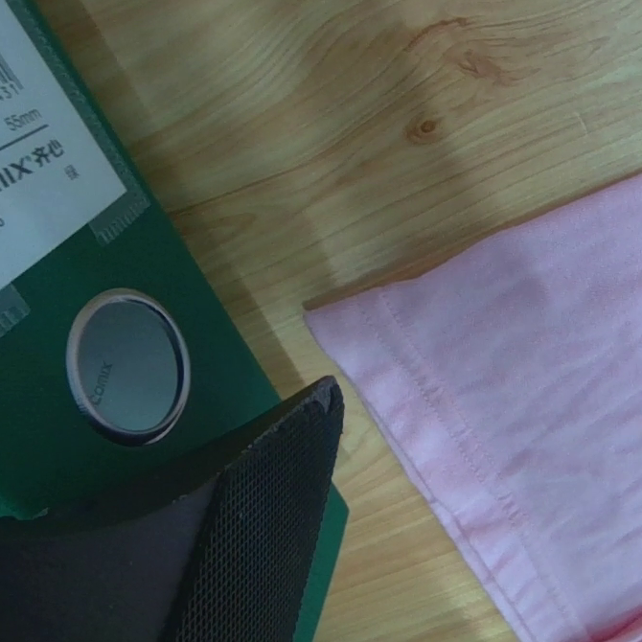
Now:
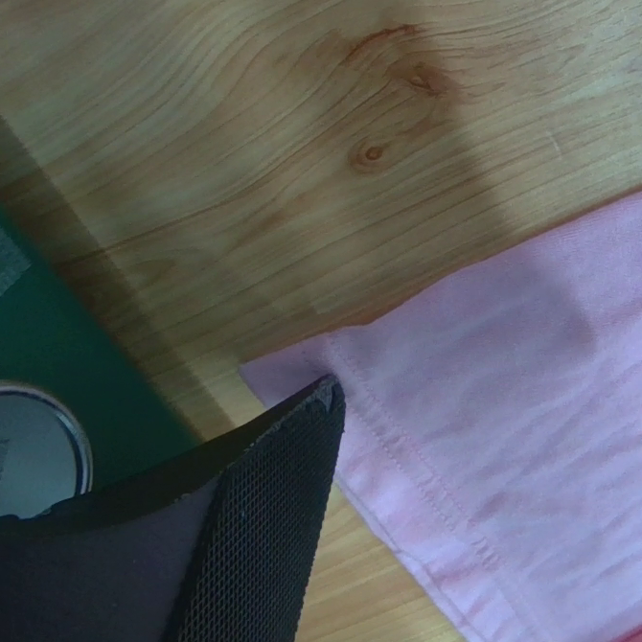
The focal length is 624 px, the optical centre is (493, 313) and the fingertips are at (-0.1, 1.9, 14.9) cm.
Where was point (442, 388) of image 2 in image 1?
[478, 343]
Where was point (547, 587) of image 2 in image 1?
[568, 549]
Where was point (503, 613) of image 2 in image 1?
[526, 572]
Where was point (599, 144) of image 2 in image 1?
[621, 124]
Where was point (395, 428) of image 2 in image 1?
[434, 379]
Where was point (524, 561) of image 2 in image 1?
[547, 519]
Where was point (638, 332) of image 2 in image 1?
out of view
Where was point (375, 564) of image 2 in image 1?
[410, 514]
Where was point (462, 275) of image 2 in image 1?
[499, 237]
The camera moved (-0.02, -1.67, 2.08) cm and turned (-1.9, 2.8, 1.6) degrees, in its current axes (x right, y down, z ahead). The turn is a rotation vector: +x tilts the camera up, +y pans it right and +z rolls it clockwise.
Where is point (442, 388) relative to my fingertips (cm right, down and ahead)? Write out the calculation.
In image 1: (478, 343)
Lens distortion: small
Without the rotation = (478, 343) rotated by (1.9, -2.8, -1.6) degrees = (448, 323)
Disparity in y = 323 - 388 = -65 px
Pixels from centre = 323 - 313 = 10 px
Depth = (focal length * move down - pixels from centre * move ahead) / disparity = (624 * (-1.67) - 10 * 2.08) / (-65) = (-1042.08 - 20.8) / (-65) = -1062.88 / (-65) = 16.4 cm
Right of the camera = (x - centre x) * depth / focal length = (442 - 493) * 16.4 / 624 = -1.3 cm
Down from the camera = (y - centre y) * depth / focal length = (388 - 313) * 16.4 / 624 = 2.0 cm
Offset = (right, down, depth) - fingertips = (-1.3, 2.0, 16.4) - (-0.1, 1.9, 14.9) = (-1.2, 0.1, 1.5) cm
Between the fingers? maybe
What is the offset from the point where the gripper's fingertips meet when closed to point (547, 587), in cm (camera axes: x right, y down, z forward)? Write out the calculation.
In image 1: (568, 549)
Lens distortion: small
Without the rotation = (568, 549) rotated by (1.9, -2.8, -1.6) degrees = (543, 523)
Disparity in y = 523 - 587 = -64 px
Pixels from centre = 523 - 313 = 210 px
Depth = (focal length * move down - pixels from centre * move ahead) / disparity = (624 * (-1.67) - 210 * 2.08) / (-64) = (-1042.08 - 436.8) / (-64) = -1478.88 / (-64) = 23.1 cm
Right of the camera = (x - centre x) * depth / focal length = (547 - 493) * 23.1 / 624 = 2.0 cm
Down from the camera = (y - centre y) * depth / focal length = (587 - 313) * 23.1 / 624 = 10.1 cm
Offset = (right, down, depth) - fingertips = (2.0, 10.1, 23.1) - (-0.1, 1.9, 14.9) = (2.1, 8.2, 8.2) cm
Between the fingers? no
